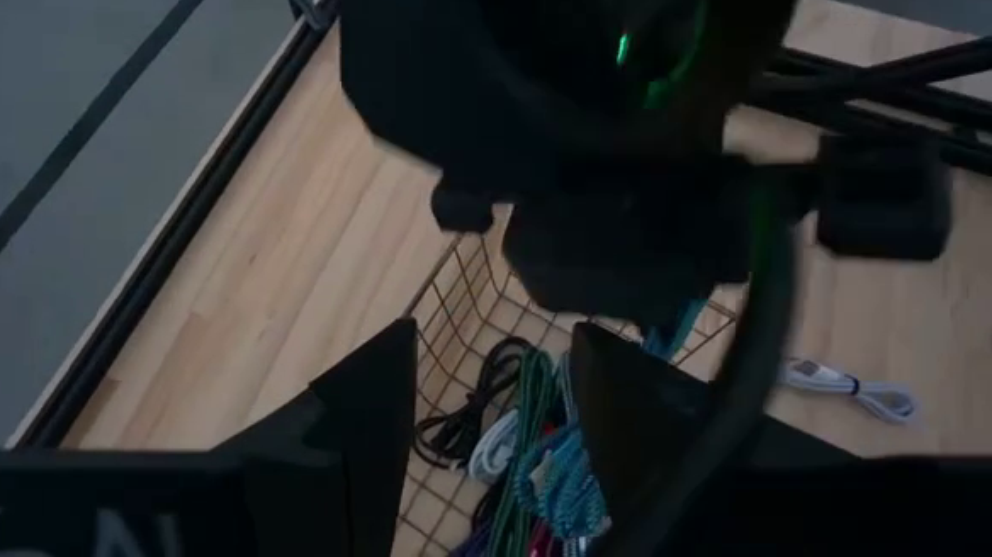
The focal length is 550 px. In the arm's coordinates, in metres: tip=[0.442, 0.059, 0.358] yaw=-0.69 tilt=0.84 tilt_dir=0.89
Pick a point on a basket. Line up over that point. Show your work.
Basket: pixel (474, 309)
Going straight down, the gripper lands at: (471, 501)
Gap right in the image ~ 0.004 m
Gap up in the image ~ 0.158 m
Image right, in the arm's axes = (cos(yaw), sin(yaw)) = (cos(-0.69), sin(-0.69)) = (0.771, -0.637)
Image up, in the arm's axes = (-sin(yaw), cos(yaw)) = (0.637, 0.771)
Move = gap right * image right + gap up * image up = 0.004 * (0.771, -0.637) + 0.158 * (0.637, 0.771) = (0.104, 0.119) m
Target = tip + move = (0.442, 0.059) + (0.104, 0.119) = (0.546, 0.178) m
Length of the move = sqrt(0.104**2 + 0.119**2) = 0.158 m
Lined up already (within 0.02 m)? 0.158 >= 0.02, so no
